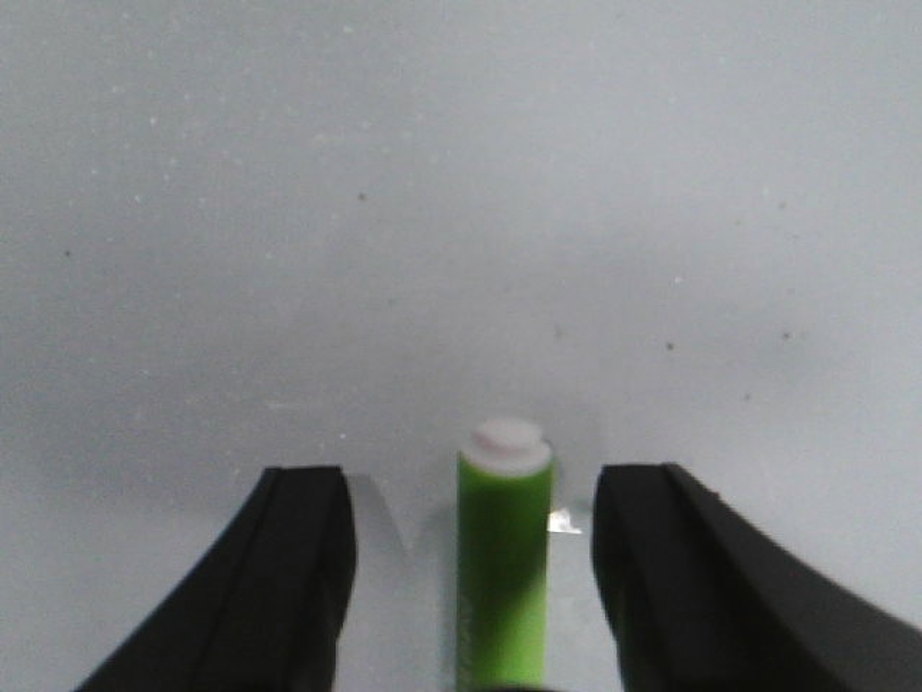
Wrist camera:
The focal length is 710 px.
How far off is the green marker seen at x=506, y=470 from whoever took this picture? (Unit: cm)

11.0cm

